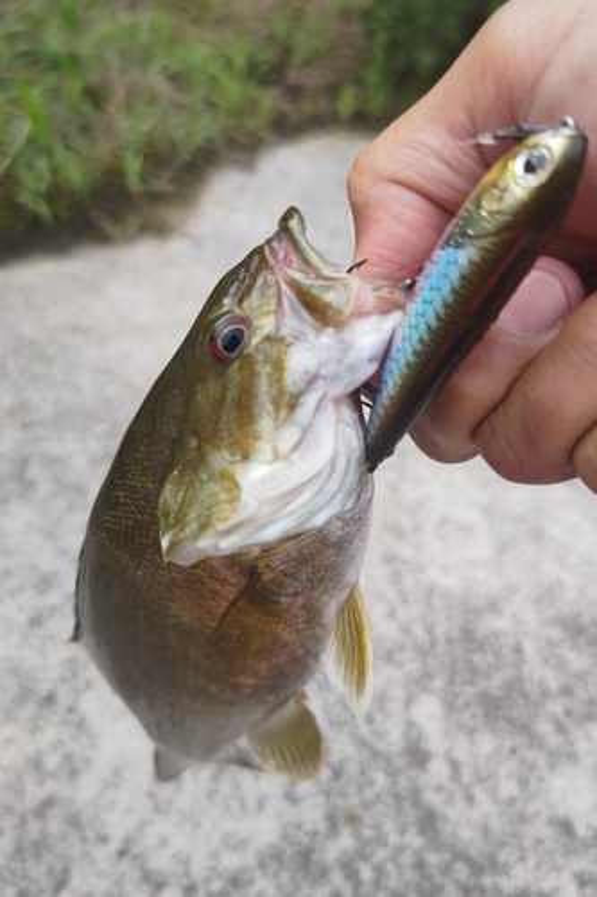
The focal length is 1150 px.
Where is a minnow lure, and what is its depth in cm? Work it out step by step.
Pixel: (474, 271)
Endpoints: (366, 458), (567, 117)
Span in the image = sqrt((567 - 366)**2 + (458 - 117)**2) = 396 px
Actual span ~ 8.2 cm
Depth = focal length * actual span / span in the image = 1150 * 8.2 / 396 = 23.8 cm
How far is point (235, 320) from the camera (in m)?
0.275
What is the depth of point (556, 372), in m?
0.286
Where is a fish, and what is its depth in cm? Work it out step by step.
Pixel: (241, 515)
Endpoints: (176, 774), (300, 214)
Span in the image = sqrt((300 - 176)**2 + (774 - 214)**2) = 574 px
Actual span ~ 14.5 cm
Depth = focal length * actual span / span in the image = 1150 * 14.5 / 574 = 29.1 cm
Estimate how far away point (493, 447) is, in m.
0.312
